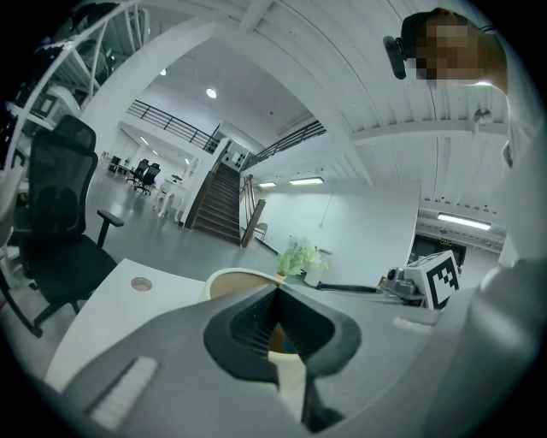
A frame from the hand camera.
Depth-wise, how much farther is the point at <238, 228> than the point at <294, 326>? [cm] Format: JSON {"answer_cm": 323}
Depth-wise, how much farther is the point at <282, 149> than the point at <218, 277>? [cm] Format: JSON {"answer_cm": 332}
Depth-wise, how much farther is the point at <220, 207> than the point at <336, 193>? [cm] Format: JSON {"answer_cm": 50}
More than 200 cm between the camera and the point at <229, 225>? Format: JSON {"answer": true}
how far apart the point at <229, 225> and the point at <220, 207>
[cm] Format: JSON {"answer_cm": 64}
